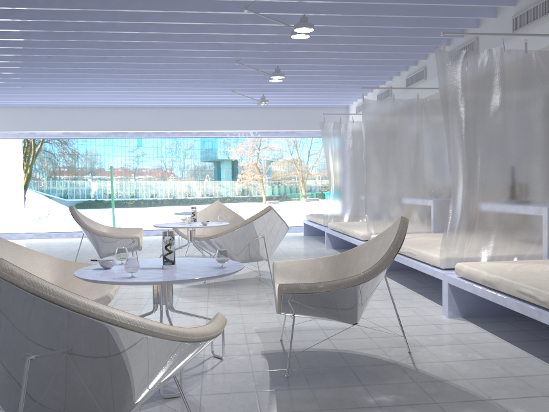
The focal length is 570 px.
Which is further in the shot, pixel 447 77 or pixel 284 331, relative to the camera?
pixel 447 77

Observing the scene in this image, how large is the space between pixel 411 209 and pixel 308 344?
127 inches

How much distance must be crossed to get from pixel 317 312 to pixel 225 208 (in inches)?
186

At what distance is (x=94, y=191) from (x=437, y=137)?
27.9 ft

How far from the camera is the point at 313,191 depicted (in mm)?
12966

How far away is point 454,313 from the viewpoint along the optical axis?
3.93 m

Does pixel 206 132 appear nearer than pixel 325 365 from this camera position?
No

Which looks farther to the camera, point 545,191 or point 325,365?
point 545,191

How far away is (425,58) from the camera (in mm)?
6970

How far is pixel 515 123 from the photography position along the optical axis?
399 cm

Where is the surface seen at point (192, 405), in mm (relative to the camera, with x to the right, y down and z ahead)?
(-350, 855, 2451)

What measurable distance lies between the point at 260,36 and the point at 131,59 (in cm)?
183

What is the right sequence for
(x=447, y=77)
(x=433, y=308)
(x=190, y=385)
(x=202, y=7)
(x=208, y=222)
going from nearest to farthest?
(x=190, y=385) < (x=447, y=77) < (x=433, y=308) < (x=202, y=7) < (x=208, y=222)

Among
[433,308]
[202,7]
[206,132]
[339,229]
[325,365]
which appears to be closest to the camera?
[325,365]

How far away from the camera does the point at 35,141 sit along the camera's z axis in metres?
12.3

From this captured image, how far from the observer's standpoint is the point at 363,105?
6.12 meters

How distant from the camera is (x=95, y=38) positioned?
5.89 metres

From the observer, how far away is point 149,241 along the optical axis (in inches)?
388

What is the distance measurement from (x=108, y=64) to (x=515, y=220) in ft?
17.6

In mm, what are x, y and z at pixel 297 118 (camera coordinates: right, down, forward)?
(451, -1701, 11088)

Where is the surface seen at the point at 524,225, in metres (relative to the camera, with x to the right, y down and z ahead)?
(1.79, 0.14, 4.05)

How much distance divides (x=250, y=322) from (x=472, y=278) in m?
1.50

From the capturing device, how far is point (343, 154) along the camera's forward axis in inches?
329
